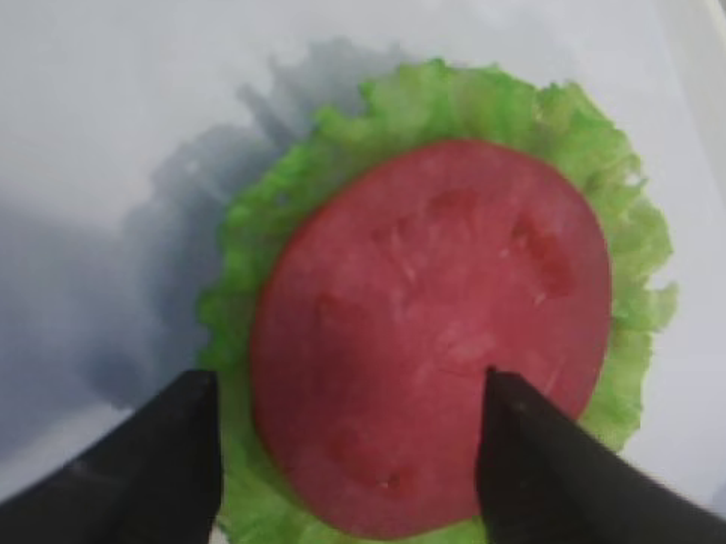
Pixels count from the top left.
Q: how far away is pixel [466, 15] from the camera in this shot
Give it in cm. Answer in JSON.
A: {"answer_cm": 16.3}
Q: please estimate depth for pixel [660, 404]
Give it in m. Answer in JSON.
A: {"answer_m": 0.228}
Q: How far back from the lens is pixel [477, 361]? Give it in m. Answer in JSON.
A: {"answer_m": 0.139}
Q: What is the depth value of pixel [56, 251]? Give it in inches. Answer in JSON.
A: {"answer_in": 5.2}
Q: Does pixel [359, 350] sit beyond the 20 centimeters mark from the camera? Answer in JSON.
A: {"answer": false}
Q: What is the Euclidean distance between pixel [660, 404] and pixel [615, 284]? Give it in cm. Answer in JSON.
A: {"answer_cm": 7.7}
